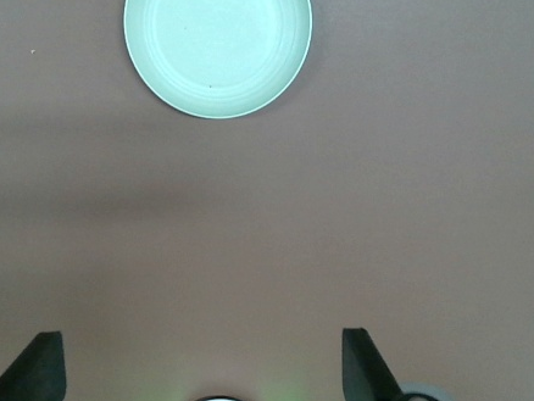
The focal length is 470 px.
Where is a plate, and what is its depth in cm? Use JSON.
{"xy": [220, 17], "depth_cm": 58.4}
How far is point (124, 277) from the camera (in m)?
0.664
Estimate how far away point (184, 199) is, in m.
0.640
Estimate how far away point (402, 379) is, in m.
0.714
